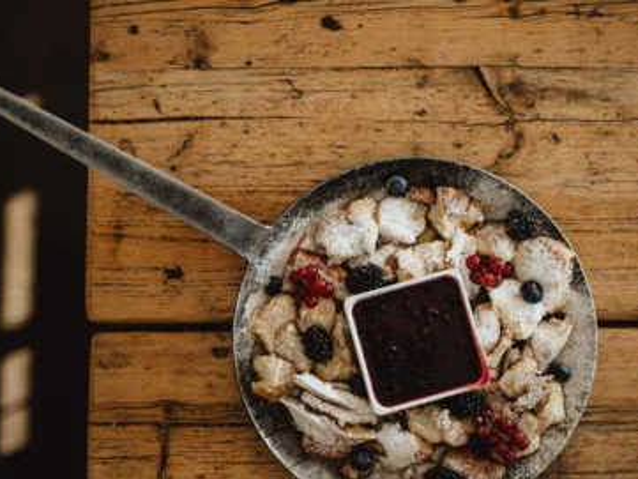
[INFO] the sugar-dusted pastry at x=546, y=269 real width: 4.5 cm.
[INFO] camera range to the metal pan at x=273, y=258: 70.1 cm.
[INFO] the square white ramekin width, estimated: 10.8 cm.
